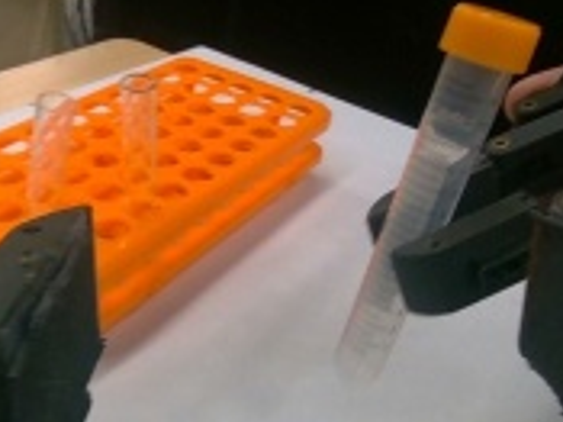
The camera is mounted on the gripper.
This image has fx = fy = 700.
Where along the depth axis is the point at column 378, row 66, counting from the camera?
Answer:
Approximately 124.1 cm
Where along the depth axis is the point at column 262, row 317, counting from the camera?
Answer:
Approximately 35.0 cm
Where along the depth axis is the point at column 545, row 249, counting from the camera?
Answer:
Approximately 9.9 cm
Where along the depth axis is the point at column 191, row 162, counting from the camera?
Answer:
Approximately 37.5 cm
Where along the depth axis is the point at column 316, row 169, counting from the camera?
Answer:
Approximately 48.3 cm
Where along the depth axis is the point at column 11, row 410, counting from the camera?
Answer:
Approximately 6.7 cm
